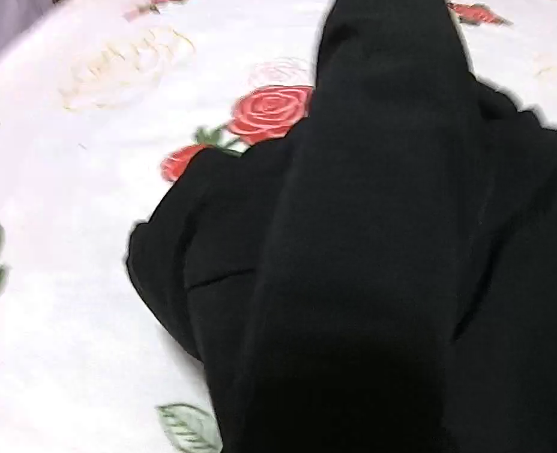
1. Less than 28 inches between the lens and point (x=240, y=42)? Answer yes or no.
Yes.
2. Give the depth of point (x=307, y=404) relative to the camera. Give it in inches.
Its depth is about 2.9 inches.
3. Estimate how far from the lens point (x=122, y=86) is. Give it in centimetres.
Depth: 37.9 centimetres.
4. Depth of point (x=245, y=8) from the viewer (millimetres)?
476 millimetres or so.
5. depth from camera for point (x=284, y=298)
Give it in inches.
Maybe 3.6 inches.
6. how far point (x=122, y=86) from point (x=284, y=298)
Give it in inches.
They're about 15.3 inches apart.
